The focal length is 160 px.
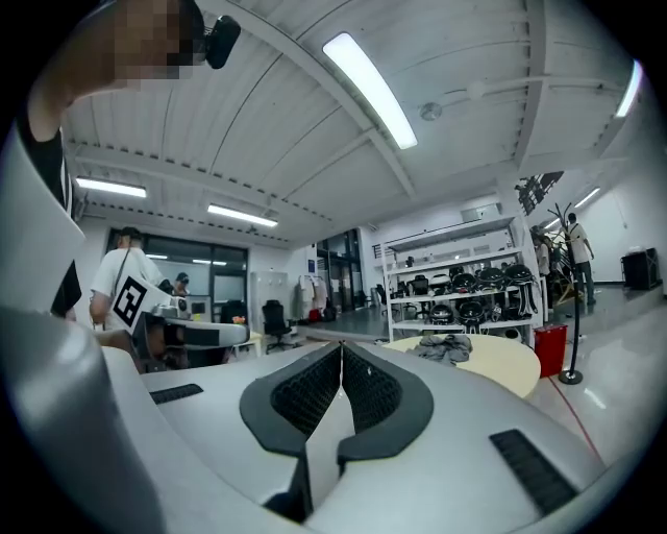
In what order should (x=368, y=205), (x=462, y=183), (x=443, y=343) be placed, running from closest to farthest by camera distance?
(x=443, y=343) → (x=462, y=183) → (x=368, y=205)

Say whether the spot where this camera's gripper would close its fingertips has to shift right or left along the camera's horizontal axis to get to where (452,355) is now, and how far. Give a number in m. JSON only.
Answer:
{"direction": "right", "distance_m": 0.612}

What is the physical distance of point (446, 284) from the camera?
5.892ft

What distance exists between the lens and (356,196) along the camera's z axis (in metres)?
2.698

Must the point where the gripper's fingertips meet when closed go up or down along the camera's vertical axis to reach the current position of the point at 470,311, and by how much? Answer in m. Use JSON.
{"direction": "down", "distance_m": 0.493}

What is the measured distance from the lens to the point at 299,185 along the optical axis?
7.369 feet

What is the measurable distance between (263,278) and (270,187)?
2.181 m

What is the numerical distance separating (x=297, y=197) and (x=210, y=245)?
280.0cm

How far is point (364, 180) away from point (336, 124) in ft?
3.502

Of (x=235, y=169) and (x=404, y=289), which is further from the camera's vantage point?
(x=404, y=289)

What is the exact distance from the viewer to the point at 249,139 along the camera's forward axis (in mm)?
1305

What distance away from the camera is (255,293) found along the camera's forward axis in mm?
3359

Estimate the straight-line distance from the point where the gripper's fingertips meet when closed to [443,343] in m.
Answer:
1.011

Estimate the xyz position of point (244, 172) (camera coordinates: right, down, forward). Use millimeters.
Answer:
(-1315, -1269, 1780)

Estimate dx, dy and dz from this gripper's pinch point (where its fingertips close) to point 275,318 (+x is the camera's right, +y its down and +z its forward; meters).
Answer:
(-1.460, 1.167, 3.216)

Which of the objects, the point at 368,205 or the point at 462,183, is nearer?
the point at 462,183

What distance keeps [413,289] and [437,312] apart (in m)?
0.604

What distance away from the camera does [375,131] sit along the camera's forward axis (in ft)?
4.088

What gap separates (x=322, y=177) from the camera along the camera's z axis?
214.0 centimetres

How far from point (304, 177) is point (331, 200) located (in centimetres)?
76.6

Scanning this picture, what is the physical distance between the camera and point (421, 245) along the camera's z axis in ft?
7.708

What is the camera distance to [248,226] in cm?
342.5

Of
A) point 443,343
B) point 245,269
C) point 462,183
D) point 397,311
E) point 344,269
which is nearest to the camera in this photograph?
point 443,343

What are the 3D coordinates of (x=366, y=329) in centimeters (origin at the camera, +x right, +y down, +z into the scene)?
(61.2, 150.3, 350.8)

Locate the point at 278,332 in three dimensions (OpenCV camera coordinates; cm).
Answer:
(-127.5, 139.6, 299.5)

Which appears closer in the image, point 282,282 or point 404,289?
point 404,289

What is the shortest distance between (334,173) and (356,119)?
0.995 m
